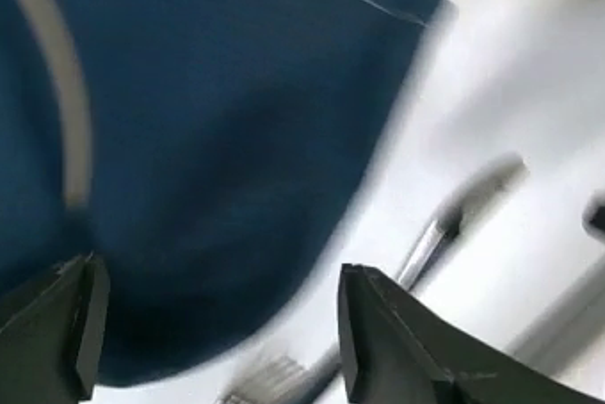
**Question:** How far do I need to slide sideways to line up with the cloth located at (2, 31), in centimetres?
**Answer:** Left by 9.2 cm.

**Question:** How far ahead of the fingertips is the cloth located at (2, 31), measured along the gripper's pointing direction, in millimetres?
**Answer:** 144 mm.

